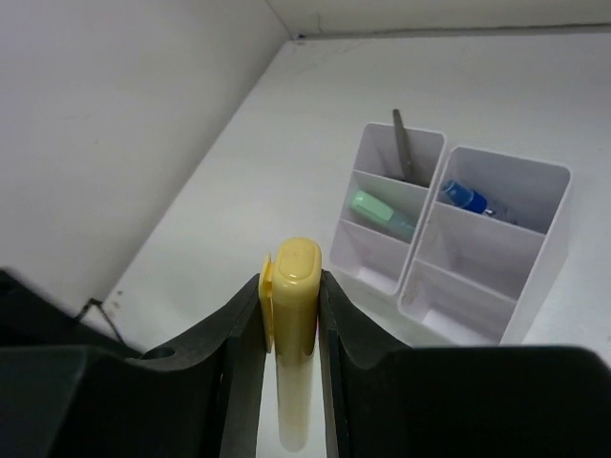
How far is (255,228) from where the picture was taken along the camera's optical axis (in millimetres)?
614

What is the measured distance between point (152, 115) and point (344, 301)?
751 mm

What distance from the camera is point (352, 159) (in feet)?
1.869

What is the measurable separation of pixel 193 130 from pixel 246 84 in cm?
16.6

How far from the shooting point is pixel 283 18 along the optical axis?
838 millimetres

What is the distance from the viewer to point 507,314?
12.56 inches

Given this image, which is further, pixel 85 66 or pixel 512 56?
pixel 85 66

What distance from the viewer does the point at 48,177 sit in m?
0.658

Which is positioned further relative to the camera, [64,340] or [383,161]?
[383,161]

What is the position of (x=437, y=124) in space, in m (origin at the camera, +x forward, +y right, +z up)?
(0.515, 0.179, 0.147)

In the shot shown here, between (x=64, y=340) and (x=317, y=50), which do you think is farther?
(x=317, y=50)

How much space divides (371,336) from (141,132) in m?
0.769

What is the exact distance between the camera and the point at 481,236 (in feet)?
1.111

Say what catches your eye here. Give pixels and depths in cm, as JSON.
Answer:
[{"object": "yellow highlighter", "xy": [290, 372], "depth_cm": 15.0}, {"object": "green highlighter", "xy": [382, 212], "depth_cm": 40.6}, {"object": "blue-capped glue bottle", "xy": [467, 197], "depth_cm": 32.3}]

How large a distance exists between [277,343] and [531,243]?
0.812ft

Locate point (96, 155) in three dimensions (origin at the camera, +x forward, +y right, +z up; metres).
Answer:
(0.698, -0.393, 0.143)

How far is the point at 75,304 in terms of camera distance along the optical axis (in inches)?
29.80

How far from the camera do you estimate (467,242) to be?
37.2 centimetres
